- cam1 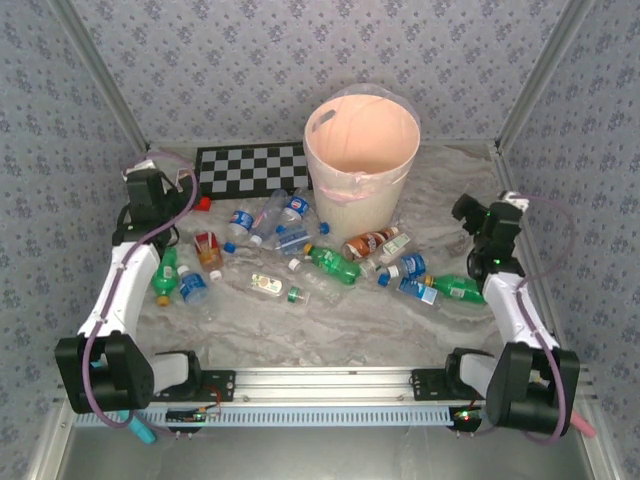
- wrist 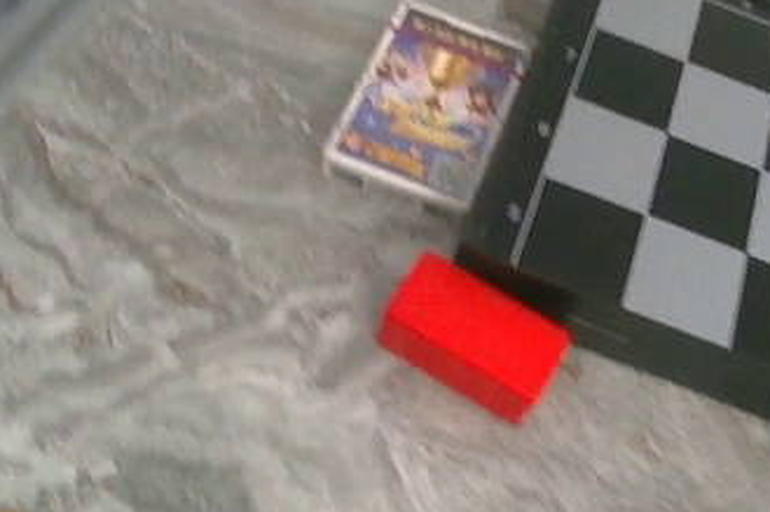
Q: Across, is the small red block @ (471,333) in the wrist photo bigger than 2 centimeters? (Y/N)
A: Y
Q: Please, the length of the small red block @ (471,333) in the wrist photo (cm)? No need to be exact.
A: Maybe 6 centimeters.
